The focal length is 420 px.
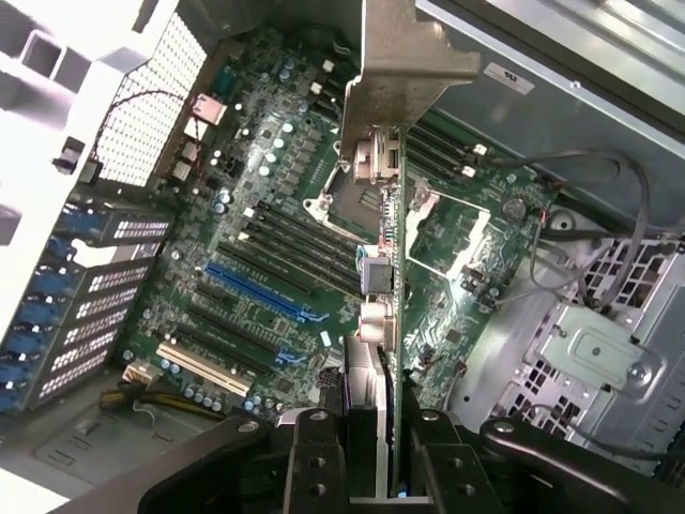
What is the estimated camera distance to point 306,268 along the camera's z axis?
1.207 ft

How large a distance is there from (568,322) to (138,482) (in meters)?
0.30

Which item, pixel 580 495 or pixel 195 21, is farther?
pixel 195 21

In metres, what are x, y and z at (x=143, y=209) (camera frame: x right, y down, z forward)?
(-0.144, -0.039, 0.305)

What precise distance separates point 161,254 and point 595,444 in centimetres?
37.9

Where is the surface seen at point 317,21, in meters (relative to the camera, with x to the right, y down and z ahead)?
(-0.018, -0.180, 0.312)

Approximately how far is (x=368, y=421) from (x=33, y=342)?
24.0 cm

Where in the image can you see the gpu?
(390, 311)

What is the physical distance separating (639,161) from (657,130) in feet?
0.14

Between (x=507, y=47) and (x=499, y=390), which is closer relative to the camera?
(x=507, y=47)

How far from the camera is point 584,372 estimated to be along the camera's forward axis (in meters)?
0.30

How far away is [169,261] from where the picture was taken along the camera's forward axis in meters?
0.37

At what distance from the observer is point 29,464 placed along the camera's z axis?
0.806ft

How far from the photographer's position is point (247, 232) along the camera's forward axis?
36.2cm

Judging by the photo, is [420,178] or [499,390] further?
[499,390]

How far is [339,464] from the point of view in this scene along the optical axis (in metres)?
0.08

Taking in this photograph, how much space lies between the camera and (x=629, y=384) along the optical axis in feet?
1.01

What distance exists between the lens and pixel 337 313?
14.78 inches

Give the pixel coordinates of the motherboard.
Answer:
(204, 214)
